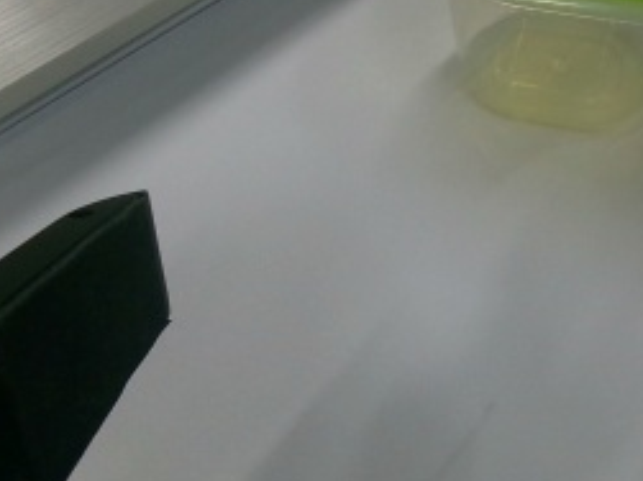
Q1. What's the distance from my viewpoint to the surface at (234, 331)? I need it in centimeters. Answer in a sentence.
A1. In this image, the depth of the surface at (234, 331) is roughly 15.8 cm.

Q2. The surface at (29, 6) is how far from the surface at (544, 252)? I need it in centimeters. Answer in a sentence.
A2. A string stretched from the surface at (544, 252) to the surface at (29, 6) would measure 22.2 cm.

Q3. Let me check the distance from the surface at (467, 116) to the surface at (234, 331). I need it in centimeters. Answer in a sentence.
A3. The distance from the surface at (467, 116) to the surface at (234, 331) is 10.9 cm.

